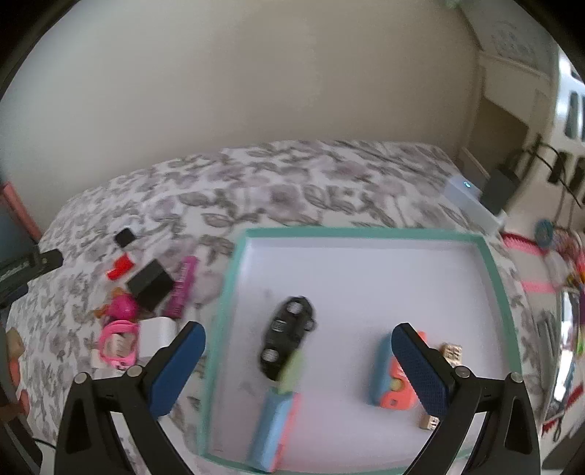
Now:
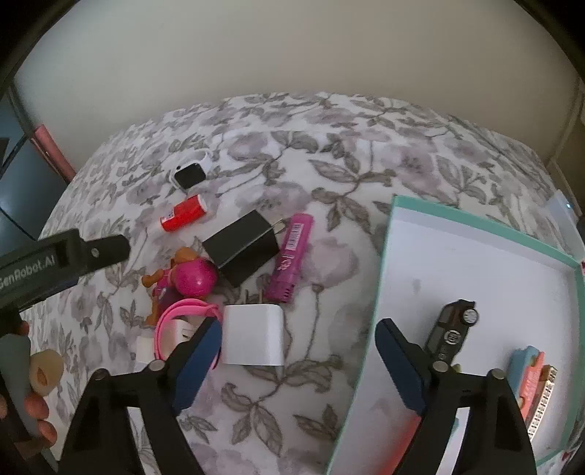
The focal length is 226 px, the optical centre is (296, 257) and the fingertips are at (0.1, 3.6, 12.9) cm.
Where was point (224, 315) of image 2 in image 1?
[139, 327]
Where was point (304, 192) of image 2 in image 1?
[195, 239]
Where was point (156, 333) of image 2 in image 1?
[102, 345]
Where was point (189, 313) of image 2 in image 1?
[122, 331]
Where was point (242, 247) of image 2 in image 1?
[146, 284]
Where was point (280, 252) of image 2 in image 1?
[175, 284]
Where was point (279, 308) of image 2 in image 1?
[172, 320]
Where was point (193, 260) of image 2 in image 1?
[122, 295]
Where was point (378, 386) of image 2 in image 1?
[241, 371]
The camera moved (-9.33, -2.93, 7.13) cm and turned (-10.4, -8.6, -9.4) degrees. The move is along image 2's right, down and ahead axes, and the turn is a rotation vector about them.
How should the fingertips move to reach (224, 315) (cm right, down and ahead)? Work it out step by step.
Match in image 1: (139, 327)
Lens distortion: too large to triangulate
Depth by eye: about 15.1 cm
Right of the camera: about -5.1 cm
Down from the camera: about 4.1 cm
Offset = (right, down, depth) - fingertips = (-5.1, 4.1, 15.1) - (0.1, 3.6, 12.9) = (-5.2, 0.5, 2.2) cm
If I closed now, would that point be between the fingertips? no
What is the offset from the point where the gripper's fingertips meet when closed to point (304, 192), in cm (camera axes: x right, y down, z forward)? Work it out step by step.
Match in image 1: (195, 239)
Lens distortion: too large to triangulate
Depth by eye: about 22.3 cm
Right of the camera: about 0.9 cm
Down from the camera: about -6.6 cm
Offset = (right, down, depth) - fingertips = (0.9, -6.6, 22.3) - (0.1, 3.6, 12.9) = (0.8, -10.2, 9.4) cm
If I closed now, would that point be between the fingertips? no
